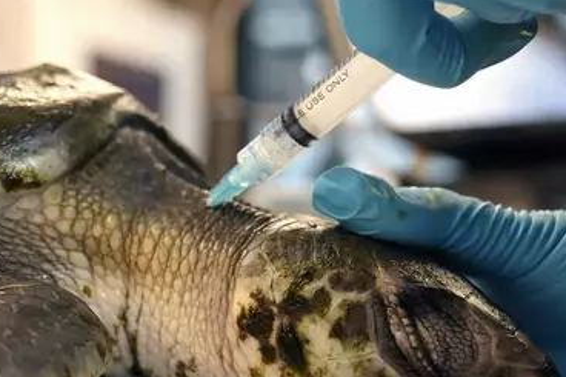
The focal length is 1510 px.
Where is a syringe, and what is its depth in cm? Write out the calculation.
Location: (302, 125)
Opposite edges: (208, 202), (377, 62)
Apparent size = sqrt((377 - 208)**2 + (202 - 62)**2) = 219 px
Actual size ~ 6.0 cm
Distance = focal length * actual size / apparent size = 1510 * 6.0 / 219 = 41.4 cm
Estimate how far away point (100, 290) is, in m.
0.460
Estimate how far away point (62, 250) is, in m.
0.457
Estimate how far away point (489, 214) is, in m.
0.432
